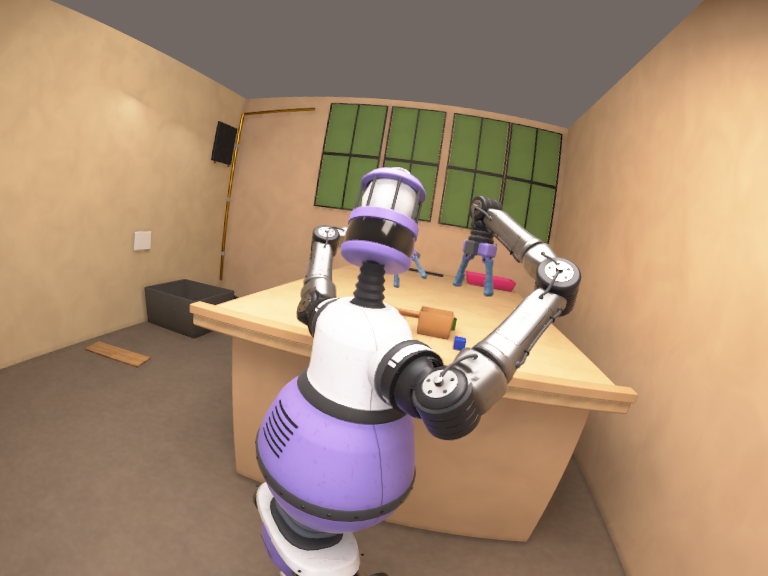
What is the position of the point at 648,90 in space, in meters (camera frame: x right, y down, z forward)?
(1.857, -1.386, 1.665)

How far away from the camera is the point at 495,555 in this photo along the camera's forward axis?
127.6cm

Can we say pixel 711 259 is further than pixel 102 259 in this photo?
No

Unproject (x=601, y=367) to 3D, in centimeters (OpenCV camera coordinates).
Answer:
(157.2, 57.5, 213.6)

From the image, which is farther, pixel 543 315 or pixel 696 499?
pixel 696 499

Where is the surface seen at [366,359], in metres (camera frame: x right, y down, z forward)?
(-0.032, 0.130, 0.623)

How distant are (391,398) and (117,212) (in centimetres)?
360.3

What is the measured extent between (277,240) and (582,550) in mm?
4620

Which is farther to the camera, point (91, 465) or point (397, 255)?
point (91, 465)

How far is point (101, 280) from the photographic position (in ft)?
8.828

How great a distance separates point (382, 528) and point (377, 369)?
4.376ft

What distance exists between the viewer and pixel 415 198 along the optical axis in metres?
0.720

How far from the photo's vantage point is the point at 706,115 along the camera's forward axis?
108.4 centimetres

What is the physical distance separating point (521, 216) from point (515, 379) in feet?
10.730

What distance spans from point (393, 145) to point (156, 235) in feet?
10.007

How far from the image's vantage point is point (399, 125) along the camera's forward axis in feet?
13.197

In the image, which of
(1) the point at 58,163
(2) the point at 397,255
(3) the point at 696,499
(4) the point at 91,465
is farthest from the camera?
(1) the point at 58,163

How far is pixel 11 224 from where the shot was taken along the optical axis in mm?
1577

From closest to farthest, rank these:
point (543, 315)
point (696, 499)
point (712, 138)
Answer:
point (543, 315)
point (696, 499)
point (712, 138)

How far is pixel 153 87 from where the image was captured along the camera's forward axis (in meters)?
2.700

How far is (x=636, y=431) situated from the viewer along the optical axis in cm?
148.0

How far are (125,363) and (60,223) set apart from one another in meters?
1.396

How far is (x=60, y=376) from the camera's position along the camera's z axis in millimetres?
1859
